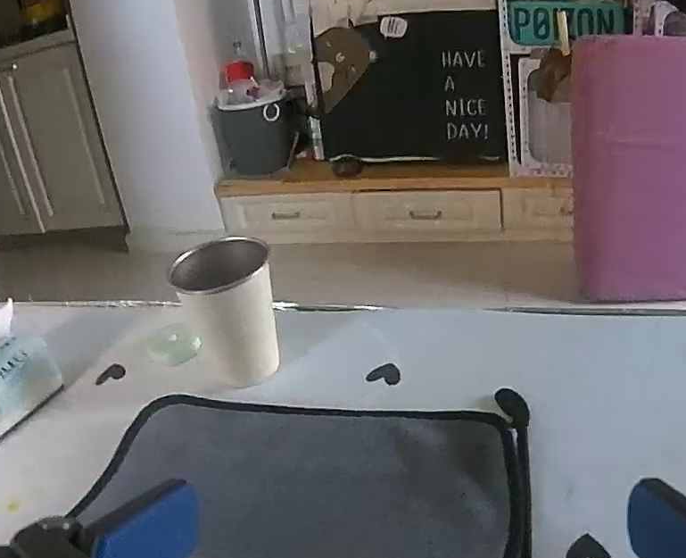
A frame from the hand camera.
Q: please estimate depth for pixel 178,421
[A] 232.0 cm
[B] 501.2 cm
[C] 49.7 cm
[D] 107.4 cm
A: C
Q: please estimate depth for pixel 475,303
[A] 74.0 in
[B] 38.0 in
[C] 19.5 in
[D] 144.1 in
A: A
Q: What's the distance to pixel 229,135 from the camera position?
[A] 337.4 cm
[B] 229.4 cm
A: B
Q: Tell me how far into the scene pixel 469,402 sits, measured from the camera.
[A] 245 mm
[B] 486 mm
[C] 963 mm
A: B
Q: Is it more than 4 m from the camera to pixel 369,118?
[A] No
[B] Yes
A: A
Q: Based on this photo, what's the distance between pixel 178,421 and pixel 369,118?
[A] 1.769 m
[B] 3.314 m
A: A
